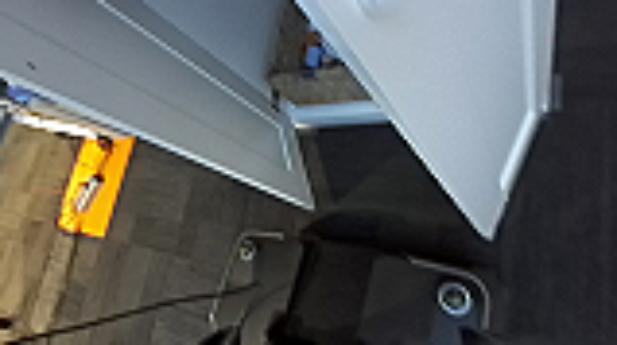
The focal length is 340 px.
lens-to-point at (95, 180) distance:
1.9 m
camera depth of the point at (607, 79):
0.9 m
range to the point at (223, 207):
1.4 m
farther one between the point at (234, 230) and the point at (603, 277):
the point at (234, 230)
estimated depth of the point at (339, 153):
1.2 m
